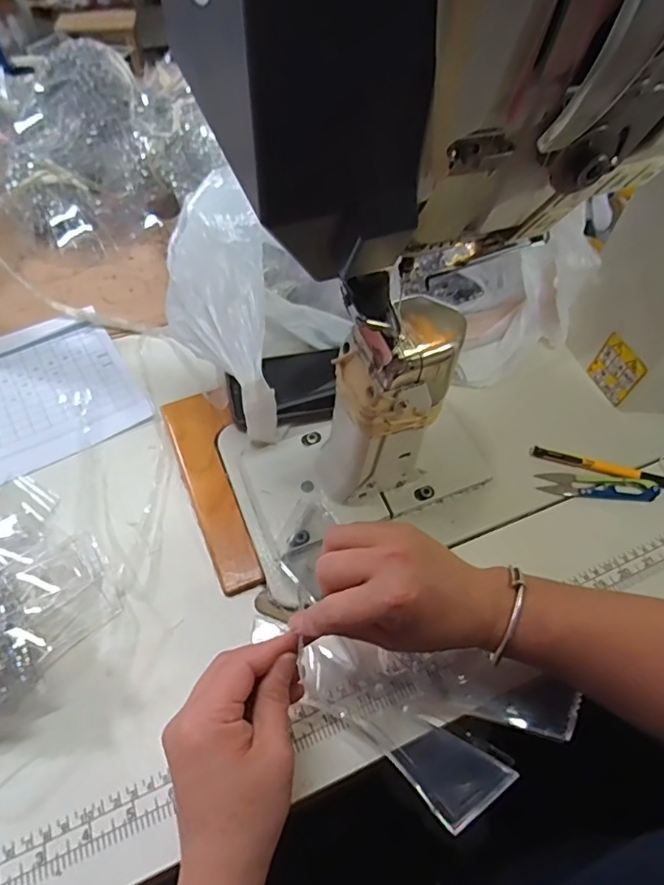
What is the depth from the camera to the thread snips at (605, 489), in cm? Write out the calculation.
Edge pixels: (538, 479), (660, 488)
Actual size across the line of sight ~ 10.9 cm
Size in pixels = sqrt((660 - 538)**2 + (488 - 479)**2) = 122 px
Focal length ~ 550 px
Distance = focal length * actual size / size in pixels = 550 * 10.9 / 122 = 49.1 cm
